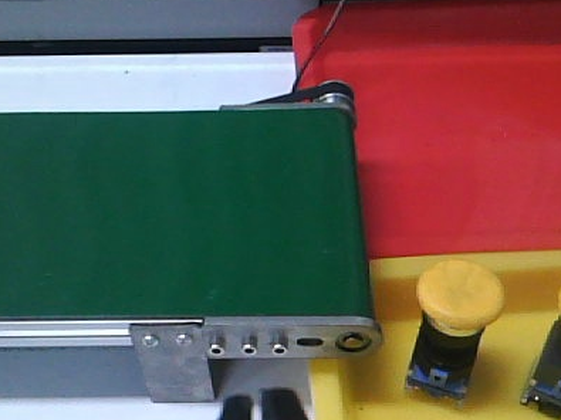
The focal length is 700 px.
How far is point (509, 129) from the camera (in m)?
0.493
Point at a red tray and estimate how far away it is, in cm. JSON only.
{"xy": [531, 124], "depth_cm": 49.5}
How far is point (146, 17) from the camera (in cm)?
55.4
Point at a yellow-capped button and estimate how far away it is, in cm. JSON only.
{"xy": [462, 295], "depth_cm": 30.7}
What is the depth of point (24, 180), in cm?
37.5
